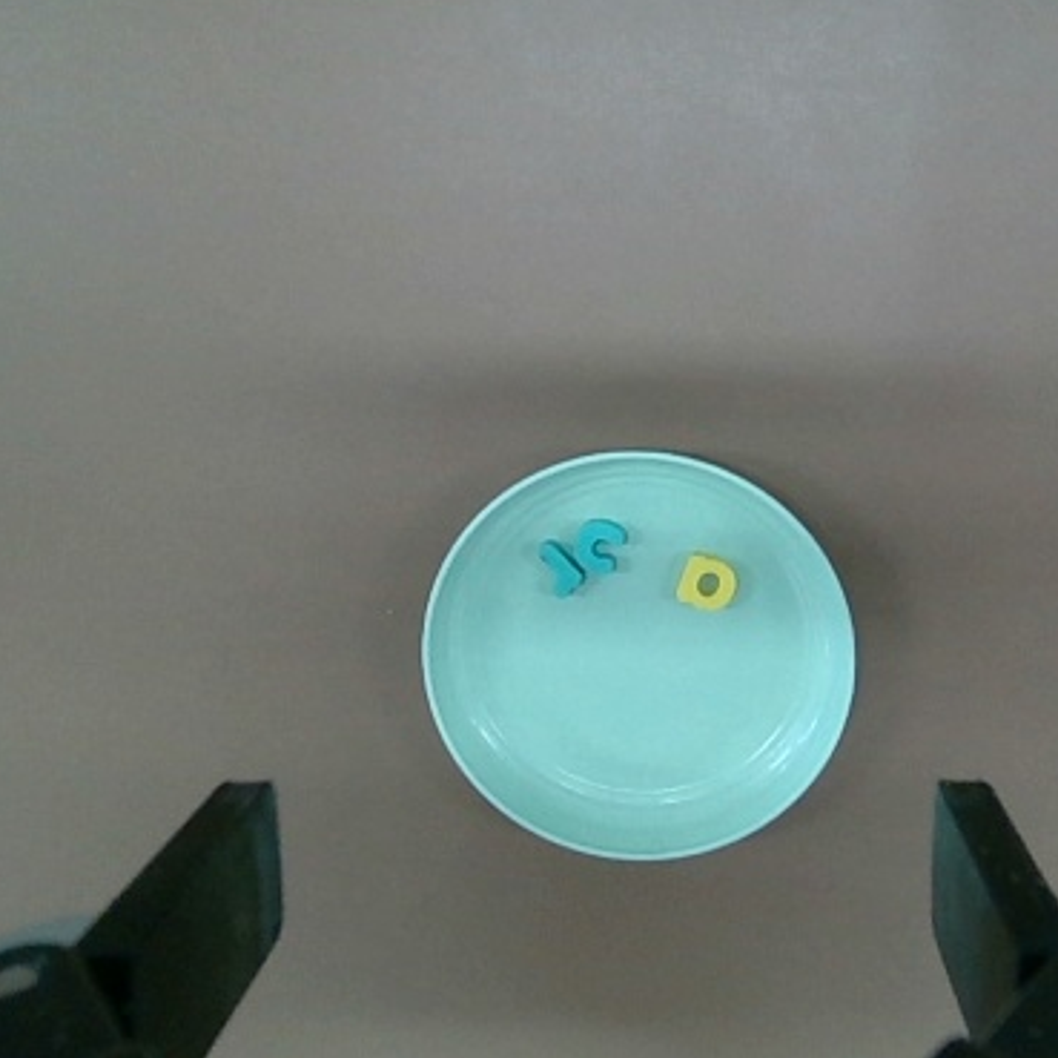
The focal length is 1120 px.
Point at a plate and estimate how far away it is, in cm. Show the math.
Pixel: (635, 723)
Edge pixels: (422, 655), (852, 655)
Apparent span = 852 − 422 = 430 px
Actual span ≈ 19.7 cm
Distance from the camera = focal length × actual span ÷ apparent span = 1120 × 19.7 ÷ 430 = 51.3 cm
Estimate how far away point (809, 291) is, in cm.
50.2
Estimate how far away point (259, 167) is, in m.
0.501
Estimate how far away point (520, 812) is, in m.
0.519
